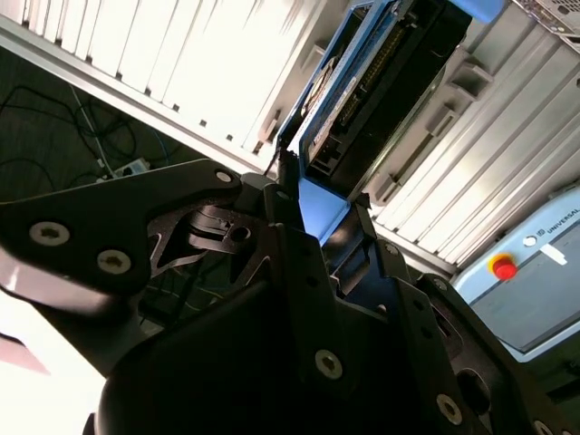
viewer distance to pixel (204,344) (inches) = 2.6
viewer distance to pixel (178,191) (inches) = 3.7
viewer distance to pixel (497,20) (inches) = 15.6
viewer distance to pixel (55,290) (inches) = 2.5
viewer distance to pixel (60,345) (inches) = 2.5
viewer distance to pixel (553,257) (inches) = 20.1
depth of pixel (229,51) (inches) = 16.9
